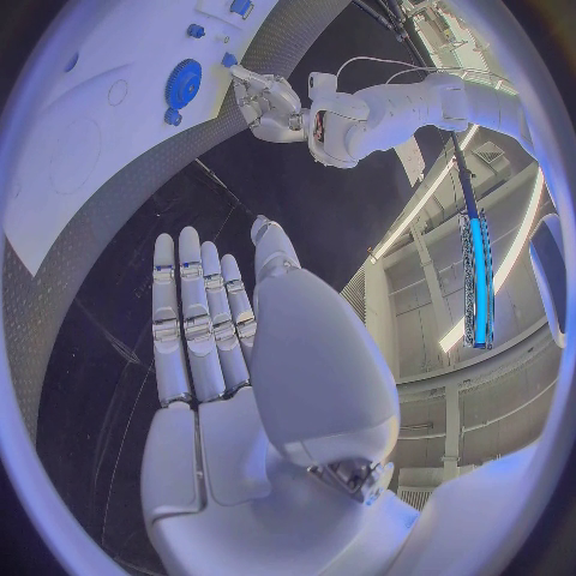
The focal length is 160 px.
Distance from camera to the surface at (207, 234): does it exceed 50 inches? no
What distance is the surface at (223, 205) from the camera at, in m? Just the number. 0.842
